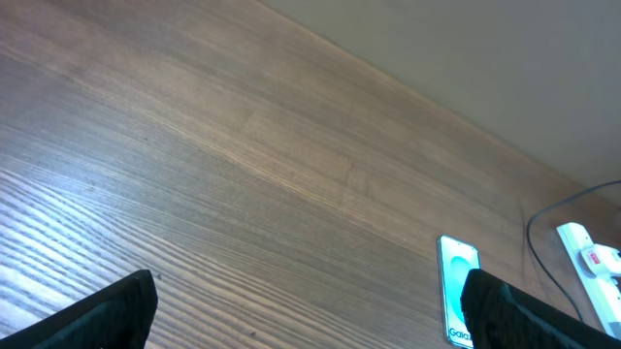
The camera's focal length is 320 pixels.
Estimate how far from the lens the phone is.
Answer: Approximately 451mm.
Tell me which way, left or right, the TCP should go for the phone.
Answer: Right.
